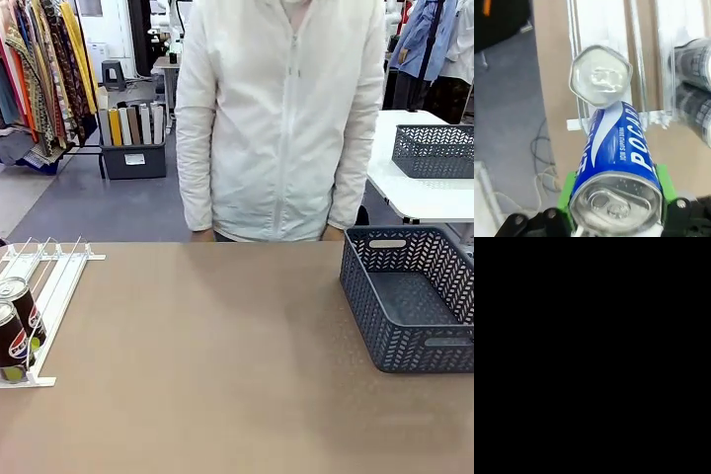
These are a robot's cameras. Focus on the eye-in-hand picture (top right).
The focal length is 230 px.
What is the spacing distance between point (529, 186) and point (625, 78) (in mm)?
1434

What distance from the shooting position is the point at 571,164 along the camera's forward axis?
14.80 inches

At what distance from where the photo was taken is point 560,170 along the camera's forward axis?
381 millimetres

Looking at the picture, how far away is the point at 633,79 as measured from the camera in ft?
1.06

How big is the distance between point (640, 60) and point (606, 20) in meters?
0.08

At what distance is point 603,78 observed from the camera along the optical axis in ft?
0.57

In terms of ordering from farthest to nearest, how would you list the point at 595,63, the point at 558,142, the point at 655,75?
1. the point at 558,142
2. the point at 655,75
3. the point at 595,63

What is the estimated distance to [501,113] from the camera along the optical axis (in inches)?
52.61

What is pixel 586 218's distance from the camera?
0.12 meters

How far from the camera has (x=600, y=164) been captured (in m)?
0.12

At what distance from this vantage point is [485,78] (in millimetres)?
1293

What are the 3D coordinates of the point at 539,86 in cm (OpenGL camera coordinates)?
(-30.7, 18.2, -127.0)

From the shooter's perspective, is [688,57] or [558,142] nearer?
[688,57]

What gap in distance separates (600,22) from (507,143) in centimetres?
125.2

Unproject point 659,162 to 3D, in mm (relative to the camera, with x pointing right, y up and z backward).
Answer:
(111, -74, -364)

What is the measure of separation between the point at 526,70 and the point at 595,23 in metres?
1.04

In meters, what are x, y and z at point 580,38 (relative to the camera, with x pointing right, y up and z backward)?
(-0.018, 0.114, -0.311)

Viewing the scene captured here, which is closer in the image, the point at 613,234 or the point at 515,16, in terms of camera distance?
the point at 613,234

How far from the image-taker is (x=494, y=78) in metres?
1.29

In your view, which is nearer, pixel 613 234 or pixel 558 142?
pixel 613 234

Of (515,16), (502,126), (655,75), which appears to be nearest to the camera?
(655,75)

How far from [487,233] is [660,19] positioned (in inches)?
67.32

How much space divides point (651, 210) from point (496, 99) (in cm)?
136.7
